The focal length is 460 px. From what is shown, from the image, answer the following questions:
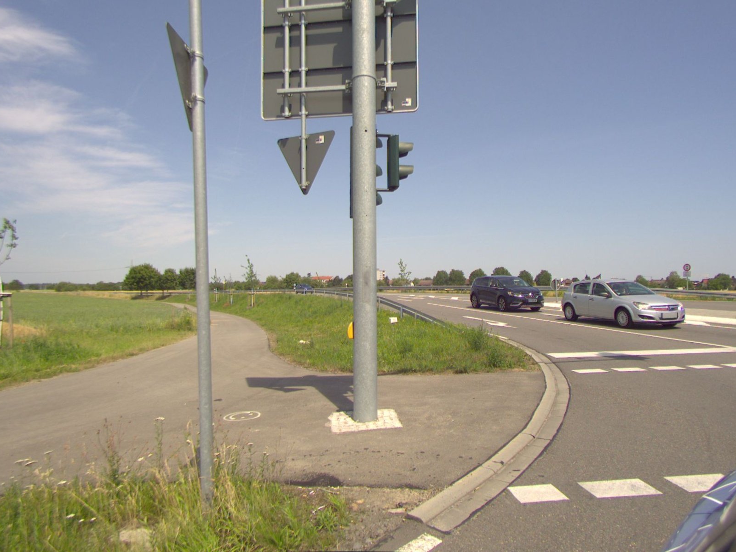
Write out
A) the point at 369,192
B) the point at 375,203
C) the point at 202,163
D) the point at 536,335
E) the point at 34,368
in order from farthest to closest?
the point at 536,335, the point at 34,368, the point at 375,203, the point at 369,192, the point at 202,163

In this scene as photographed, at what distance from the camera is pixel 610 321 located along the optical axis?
15.7 meters

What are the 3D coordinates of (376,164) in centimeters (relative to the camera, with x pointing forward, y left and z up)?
(525, -9, 123)

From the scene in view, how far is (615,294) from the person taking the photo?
48.1ft

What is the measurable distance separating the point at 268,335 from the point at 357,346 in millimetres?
7295

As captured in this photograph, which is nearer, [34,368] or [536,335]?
[34,368]

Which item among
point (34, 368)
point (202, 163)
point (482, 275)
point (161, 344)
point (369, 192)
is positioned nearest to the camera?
point (202, 163)

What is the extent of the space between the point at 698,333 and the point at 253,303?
49403 mm

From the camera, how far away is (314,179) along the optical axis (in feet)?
18.4

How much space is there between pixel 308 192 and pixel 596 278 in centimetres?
1331

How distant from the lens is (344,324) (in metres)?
21.0

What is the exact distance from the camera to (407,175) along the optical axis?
17.8 ft

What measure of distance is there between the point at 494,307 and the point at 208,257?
2273 cm

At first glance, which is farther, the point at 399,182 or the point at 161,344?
the point at 161,344

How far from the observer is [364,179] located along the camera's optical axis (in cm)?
515

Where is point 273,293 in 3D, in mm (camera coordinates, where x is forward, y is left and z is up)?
(55986, 11689, -2056)

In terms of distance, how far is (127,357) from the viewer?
456 inches

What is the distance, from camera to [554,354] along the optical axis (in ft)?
30.2

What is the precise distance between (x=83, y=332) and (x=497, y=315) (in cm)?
1789

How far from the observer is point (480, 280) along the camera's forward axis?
24202mm

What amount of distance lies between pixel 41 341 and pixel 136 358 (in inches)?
102

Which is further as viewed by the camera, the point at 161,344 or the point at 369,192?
the point at 161,344

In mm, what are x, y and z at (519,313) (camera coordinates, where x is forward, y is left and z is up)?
(19641, -6385, -1546)
